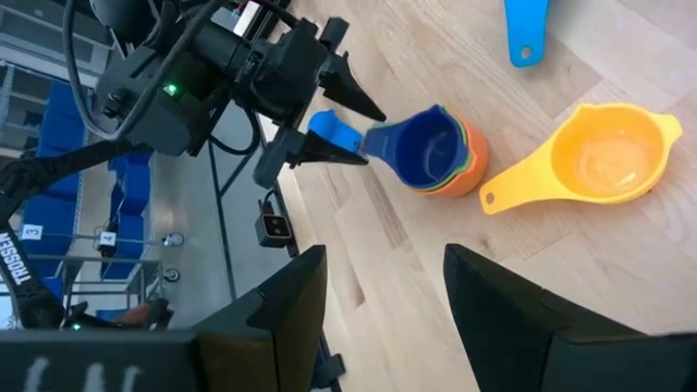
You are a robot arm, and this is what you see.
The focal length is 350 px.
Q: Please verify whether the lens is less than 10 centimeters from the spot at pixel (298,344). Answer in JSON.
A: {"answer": true}
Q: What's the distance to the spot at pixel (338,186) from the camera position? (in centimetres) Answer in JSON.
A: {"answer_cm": 50.9}
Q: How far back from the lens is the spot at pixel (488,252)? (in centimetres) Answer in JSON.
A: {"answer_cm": 33.5}
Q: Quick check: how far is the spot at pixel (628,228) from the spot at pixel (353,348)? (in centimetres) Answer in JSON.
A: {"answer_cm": 31.8}
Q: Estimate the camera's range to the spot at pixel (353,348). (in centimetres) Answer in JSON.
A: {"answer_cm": 43.9}
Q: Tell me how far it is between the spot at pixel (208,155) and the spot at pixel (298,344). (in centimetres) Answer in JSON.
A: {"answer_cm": 336.3}
